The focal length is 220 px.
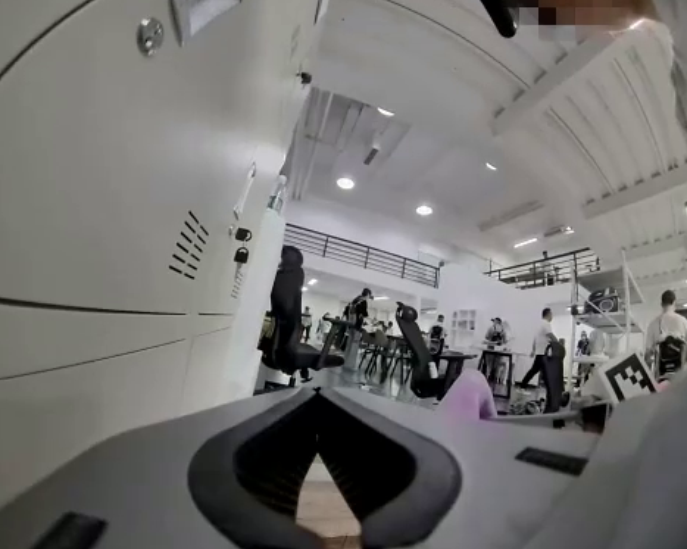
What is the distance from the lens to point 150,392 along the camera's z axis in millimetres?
154

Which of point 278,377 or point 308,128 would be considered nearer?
point 278,377

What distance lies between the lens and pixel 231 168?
25.7 centimetres

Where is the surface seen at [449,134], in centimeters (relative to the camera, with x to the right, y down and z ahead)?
(99.0, -126.4, 175.4)

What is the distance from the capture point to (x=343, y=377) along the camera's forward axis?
3.10 m

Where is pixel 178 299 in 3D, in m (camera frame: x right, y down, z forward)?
(-0.175, 0.027, 0.197)

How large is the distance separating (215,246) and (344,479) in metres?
0.31

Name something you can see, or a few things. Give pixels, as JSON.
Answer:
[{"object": "cloth", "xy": [472, 393]}]

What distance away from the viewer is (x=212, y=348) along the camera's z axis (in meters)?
0.37

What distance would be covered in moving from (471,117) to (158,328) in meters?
2.47

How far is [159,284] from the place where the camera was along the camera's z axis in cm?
15.3

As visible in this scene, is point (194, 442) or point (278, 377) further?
point (278, 377)

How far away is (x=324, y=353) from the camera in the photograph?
148.7cm

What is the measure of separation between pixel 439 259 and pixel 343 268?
9.912 feet

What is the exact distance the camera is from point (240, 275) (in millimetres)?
507

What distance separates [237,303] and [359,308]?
3.48 m

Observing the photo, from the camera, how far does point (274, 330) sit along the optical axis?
1.49 meters

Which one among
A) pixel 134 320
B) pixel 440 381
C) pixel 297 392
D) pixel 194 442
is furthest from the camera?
pixel 440 381
